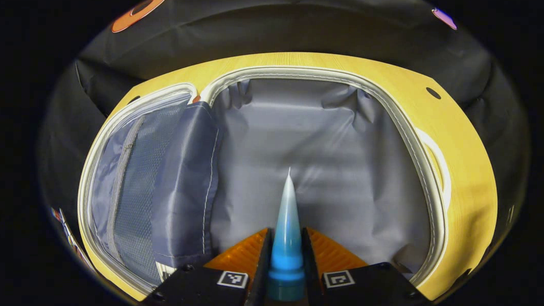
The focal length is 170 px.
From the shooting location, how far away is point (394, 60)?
0.30 m

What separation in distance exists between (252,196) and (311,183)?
6.0cm

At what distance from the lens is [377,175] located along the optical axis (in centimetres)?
14.3

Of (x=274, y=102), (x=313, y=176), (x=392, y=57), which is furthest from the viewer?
(x=392, y=57)

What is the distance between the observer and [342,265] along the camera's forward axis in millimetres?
69

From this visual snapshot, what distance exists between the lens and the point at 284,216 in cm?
13.0

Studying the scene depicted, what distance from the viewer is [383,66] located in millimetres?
298

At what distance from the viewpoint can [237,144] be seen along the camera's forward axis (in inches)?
7.07

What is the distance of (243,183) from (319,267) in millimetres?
113

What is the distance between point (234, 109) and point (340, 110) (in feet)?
0.45

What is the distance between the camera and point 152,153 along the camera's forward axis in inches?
6.14

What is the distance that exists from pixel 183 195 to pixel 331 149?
6.09 inches

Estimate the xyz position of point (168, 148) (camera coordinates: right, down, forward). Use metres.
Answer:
(-0.090, -0.006, 0.120)

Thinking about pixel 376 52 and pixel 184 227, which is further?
pixel 376 52

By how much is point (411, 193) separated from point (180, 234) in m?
0.18

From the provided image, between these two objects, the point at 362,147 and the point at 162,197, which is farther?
the point at 362,147

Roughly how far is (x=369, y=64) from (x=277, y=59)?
0.757ft

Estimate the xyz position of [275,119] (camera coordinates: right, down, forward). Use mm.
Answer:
(4, -47, 196)

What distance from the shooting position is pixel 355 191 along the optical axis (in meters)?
0.14

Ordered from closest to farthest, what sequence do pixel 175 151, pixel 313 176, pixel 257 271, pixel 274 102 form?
pixel 257 271 < pixel 175 151 < pixel 313 176 < pixel 274 102

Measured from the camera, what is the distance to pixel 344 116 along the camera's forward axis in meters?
0.19

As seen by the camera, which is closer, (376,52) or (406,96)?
(406,96)

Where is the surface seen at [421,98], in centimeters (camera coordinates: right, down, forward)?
(32.6, -15.0, 22.6)
